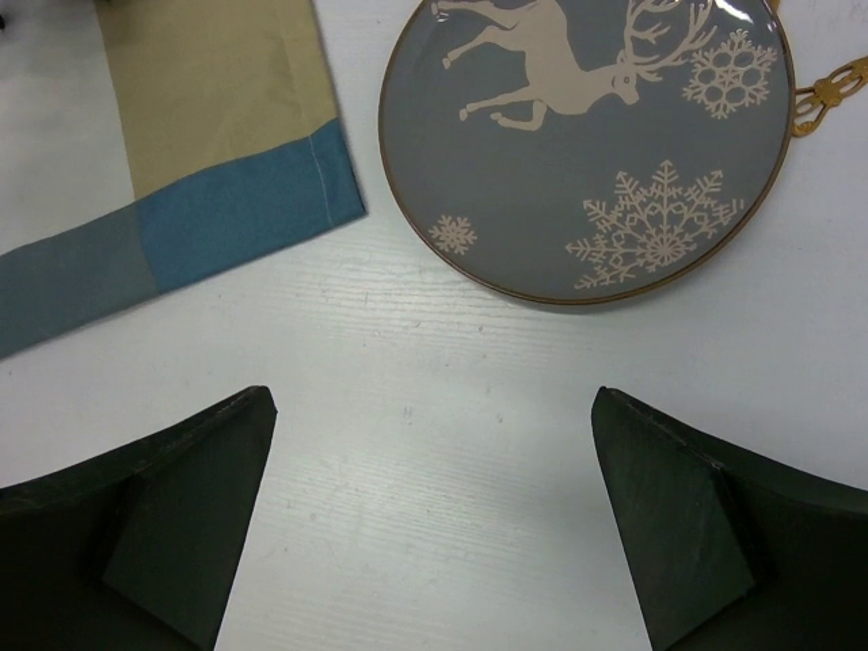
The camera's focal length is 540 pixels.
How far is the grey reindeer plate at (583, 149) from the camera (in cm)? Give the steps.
Real span ≈ 20.5 cm
Edges: (381, 153), (785, 153)
Apparent span = 785 − 381 = 404 px
Distance from the camera = focal length × real span / apparent span = 540 × 20.5 / 404 = 27.4 cm
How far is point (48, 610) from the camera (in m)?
0.066
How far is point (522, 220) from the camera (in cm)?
29.2
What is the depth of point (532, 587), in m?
0.287
